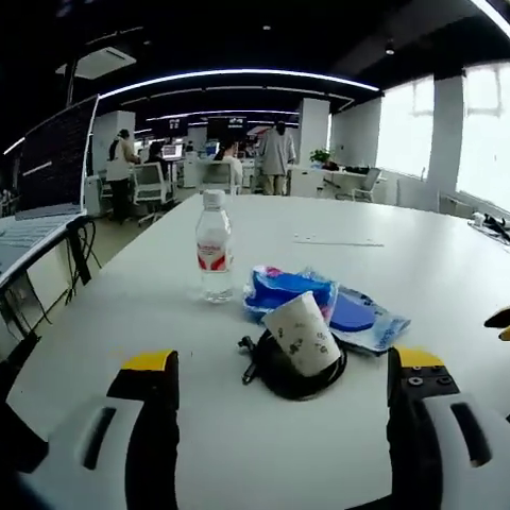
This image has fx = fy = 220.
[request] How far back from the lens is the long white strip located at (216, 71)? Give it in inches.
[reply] around 119.8 inches
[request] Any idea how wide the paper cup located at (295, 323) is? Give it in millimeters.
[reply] around 52 millimeters
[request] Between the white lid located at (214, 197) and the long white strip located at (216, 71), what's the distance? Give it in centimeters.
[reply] around 447.5 centimeters
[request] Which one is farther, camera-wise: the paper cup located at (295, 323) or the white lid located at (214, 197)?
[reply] the white lid
